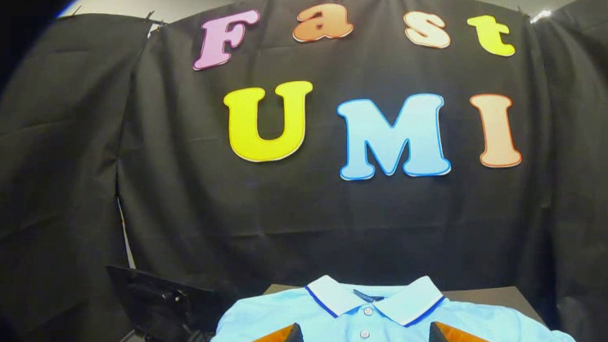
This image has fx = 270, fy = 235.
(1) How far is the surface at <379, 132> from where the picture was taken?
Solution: 84.3 cm
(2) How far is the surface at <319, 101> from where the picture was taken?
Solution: 91.5 cm
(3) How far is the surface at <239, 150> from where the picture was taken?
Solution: 95.5 cm
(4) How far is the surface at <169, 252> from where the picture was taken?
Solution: 91.5 cm
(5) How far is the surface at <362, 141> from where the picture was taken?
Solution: 86.3 cm
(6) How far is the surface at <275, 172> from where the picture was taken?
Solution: 93.0 cm
